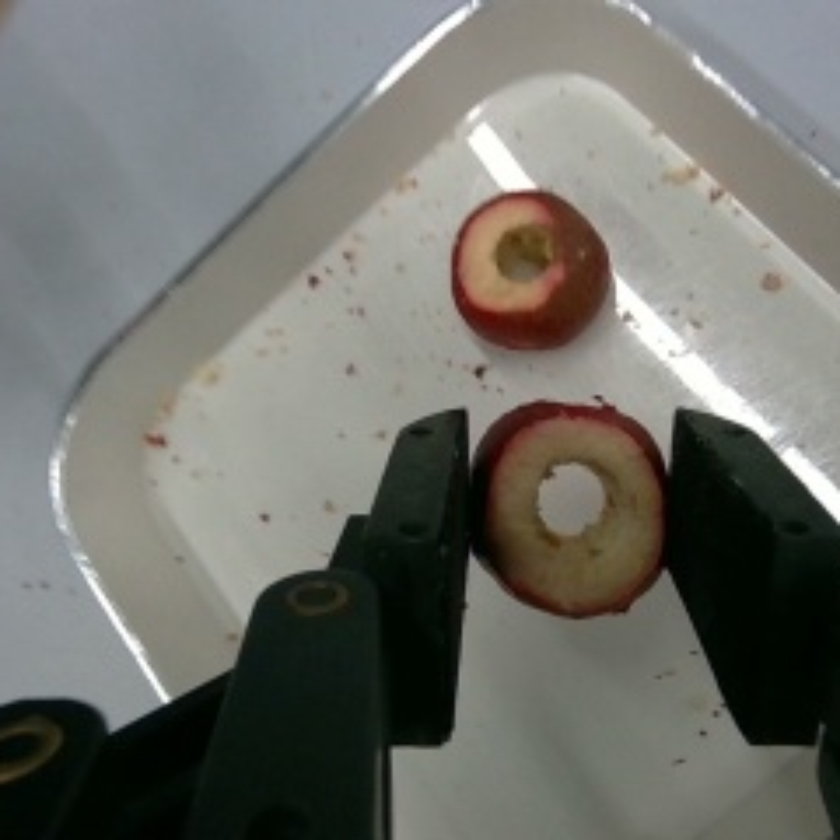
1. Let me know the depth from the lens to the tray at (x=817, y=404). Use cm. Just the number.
13.7
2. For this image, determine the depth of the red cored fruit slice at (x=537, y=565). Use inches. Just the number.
3.4
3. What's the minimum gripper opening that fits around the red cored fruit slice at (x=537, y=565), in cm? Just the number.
2.1
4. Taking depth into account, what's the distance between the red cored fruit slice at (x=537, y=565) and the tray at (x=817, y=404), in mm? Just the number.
75
